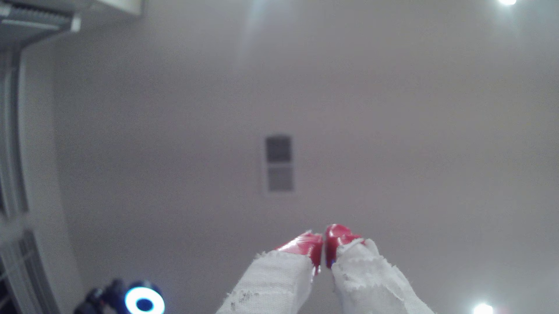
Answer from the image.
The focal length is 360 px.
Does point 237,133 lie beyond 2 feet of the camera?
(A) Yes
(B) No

(A)

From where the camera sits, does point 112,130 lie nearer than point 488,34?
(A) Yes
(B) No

(B)

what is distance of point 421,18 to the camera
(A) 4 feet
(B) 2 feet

(A)

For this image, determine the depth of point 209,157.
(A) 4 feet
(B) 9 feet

(A)

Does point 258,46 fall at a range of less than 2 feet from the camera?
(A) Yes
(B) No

(B)

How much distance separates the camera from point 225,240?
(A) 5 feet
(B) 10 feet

(A)

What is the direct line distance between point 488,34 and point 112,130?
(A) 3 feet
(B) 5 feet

(B)

